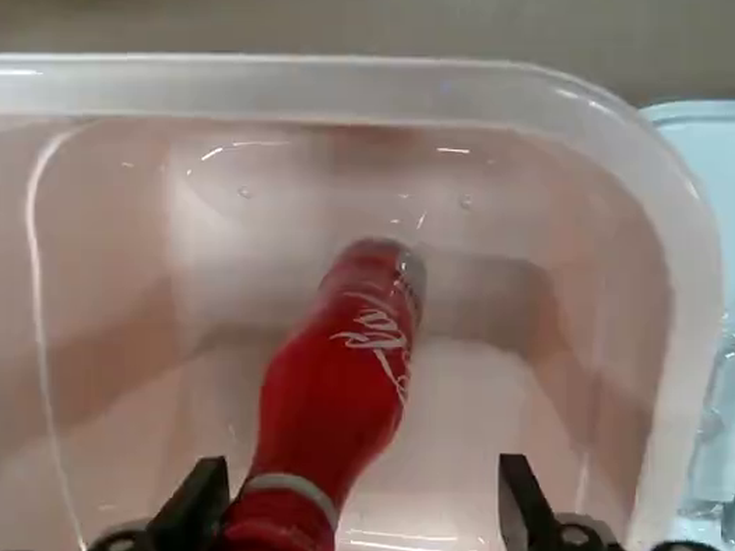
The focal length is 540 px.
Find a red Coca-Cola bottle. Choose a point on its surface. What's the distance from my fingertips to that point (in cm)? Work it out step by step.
Where the fingertips would meet: at (367, 466), depth: about 15.6 cm
Red Coca-Cola bottle: at (334, 389), depth: about 16.7 cm
Ahead = object depth - fingertip depth = 16.7 - 15.6 = 1.1 cm
Right of the fingertips: about -1.1 cm
Down from the fingertips: about -2.0 cm
Distance = sqrt(ahead^2 + right^2 + down^2) = sqrt(1.1^2 + (-1.1)^2 + (-2.0)^2) = 2.5 cm
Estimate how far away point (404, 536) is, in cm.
34.8
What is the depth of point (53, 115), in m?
0.132
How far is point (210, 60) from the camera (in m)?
0.122
